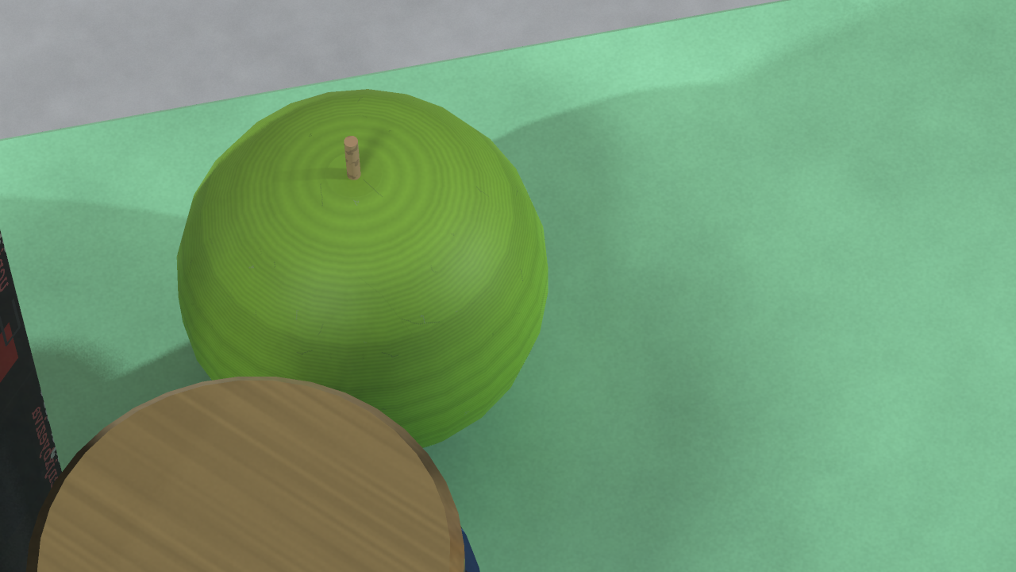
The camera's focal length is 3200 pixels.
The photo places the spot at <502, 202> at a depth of 23 inches.
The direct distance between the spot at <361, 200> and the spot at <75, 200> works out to 4 inches.
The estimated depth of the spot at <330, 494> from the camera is 19 inches.
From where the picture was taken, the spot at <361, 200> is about 23 inches away.
